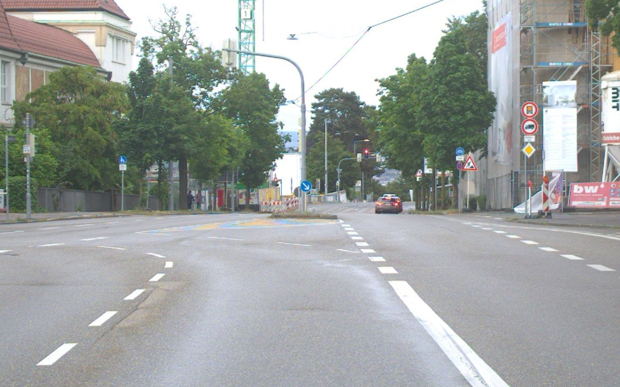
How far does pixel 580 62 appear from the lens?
75061mm

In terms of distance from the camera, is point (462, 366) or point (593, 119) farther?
point (593, 119)

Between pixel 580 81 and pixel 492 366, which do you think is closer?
pixel 492 366

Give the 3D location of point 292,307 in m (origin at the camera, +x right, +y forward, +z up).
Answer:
(-0.19, 16.62, -1.25)

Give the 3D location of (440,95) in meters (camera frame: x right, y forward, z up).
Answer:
(6.70, 77.19, 4.99)

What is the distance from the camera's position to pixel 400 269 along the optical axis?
76.1 feet

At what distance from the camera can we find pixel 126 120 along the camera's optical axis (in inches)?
3065

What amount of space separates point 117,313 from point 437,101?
6229cm

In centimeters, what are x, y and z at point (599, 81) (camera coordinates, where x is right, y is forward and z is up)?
(1465, 7599, 564)

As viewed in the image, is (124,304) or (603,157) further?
(603,157)

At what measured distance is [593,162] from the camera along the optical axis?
250ft

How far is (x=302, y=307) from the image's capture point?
16.7 m

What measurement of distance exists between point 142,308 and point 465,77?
198ft

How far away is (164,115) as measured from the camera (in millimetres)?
77866

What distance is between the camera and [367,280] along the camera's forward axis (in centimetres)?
2100

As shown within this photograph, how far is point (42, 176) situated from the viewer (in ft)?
214

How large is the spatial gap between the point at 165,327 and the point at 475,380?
4375mm

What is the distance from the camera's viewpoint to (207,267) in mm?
23516

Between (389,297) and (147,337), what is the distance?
16.4 ft

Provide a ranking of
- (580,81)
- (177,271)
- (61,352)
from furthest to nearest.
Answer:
(580,81), (177,271), (61,352)

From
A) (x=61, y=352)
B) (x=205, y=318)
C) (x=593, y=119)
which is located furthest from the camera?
(x=593, y=119)

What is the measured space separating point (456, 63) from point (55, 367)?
6670 centimetres

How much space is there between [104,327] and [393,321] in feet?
9.55
